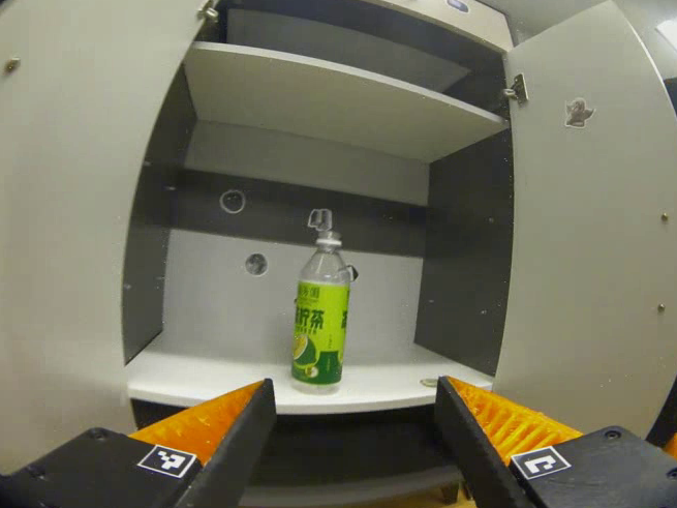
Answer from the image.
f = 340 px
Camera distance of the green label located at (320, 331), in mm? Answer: Measured from the camera, the green label located at (320, 331) is 350 mm away.
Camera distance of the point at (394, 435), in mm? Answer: Measured from the camera, the point at (394, 435) is 533 mm away.
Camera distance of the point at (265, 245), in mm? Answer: Measured from the camera, the point at (265, 245) is 558 mm away.
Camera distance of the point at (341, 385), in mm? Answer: Measured from the camera, the point at (341, 385) is 389 mm away.
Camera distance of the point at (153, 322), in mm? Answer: Measured from the camera, the point at (153, 322) is 444 mm away.
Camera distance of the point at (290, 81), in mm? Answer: Measured from the camera, the point at (290, 81) is 386 mm away.
